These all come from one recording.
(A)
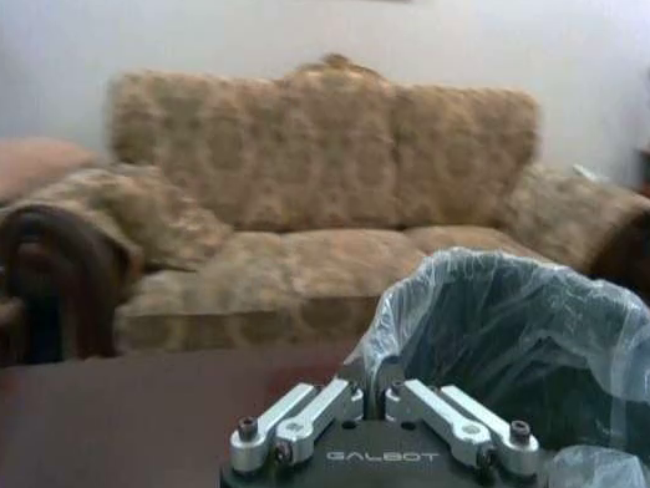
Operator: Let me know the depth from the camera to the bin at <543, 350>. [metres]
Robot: I'd say 0.31 m.
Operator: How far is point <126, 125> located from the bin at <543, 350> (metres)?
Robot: I'd say 1.82 m.
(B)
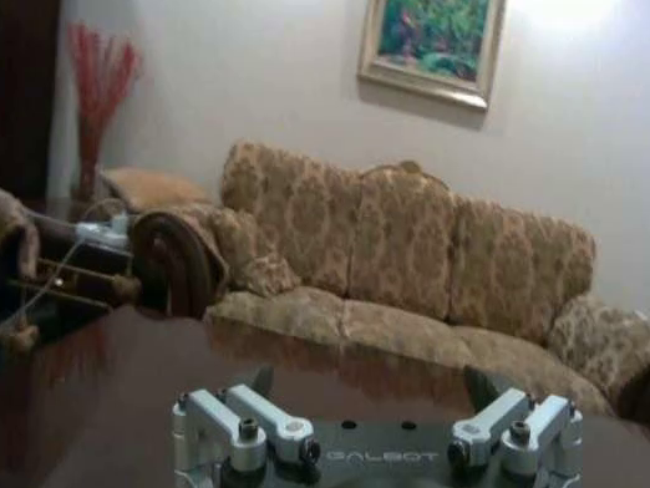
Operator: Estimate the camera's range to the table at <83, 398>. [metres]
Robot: The depth is 0.73 m.
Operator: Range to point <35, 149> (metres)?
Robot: About 2.49 m.
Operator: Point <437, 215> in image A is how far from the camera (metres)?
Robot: 1.96 m.
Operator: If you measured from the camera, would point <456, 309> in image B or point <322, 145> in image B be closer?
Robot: Point <456, 309> in image B, I think.
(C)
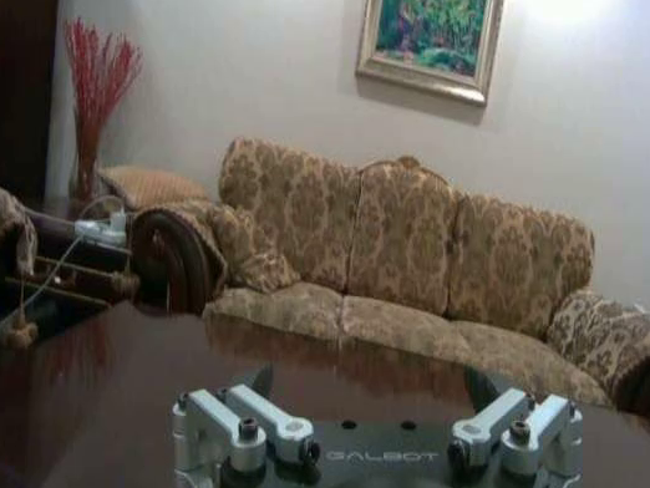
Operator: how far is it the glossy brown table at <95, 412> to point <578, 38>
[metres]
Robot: About 2.76 m, straight-line.
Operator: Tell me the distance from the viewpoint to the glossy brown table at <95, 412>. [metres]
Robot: Looks like 0.68 m.
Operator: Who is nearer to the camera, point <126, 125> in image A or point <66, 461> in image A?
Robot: That's point <66, 461> in image A.
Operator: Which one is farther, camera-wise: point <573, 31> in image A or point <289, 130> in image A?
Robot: Point <573, 31> in image A, by depth.
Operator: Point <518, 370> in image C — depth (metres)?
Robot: Its depth is about 1.56 m.
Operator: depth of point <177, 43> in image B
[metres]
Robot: I'd estimate 2.51 m.
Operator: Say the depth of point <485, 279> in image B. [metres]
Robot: Approximately 2.10 m.
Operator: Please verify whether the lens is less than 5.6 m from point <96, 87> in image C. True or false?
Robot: true
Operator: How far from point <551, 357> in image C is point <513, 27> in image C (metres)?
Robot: My estimate is 1.49 m.
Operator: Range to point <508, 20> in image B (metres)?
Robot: Roughly 2.36 m from the viewpoint.
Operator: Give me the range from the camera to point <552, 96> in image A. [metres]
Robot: The camera is 2.35 m from point <552, 96> in image A.
